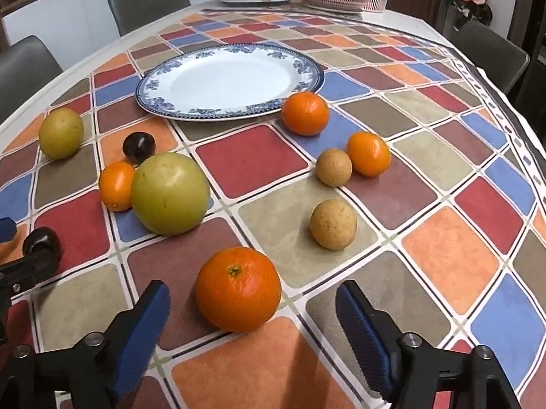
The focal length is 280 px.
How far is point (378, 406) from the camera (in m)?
0.10
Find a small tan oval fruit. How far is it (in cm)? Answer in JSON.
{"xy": [334, 221], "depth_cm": 14.4}
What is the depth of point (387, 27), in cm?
56.0
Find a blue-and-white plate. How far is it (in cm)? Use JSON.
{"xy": [220, 82], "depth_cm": 29.4}
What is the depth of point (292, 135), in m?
0.23
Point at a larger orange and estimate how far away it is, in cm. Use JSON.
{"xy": [369, 153], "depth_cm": 17.8}
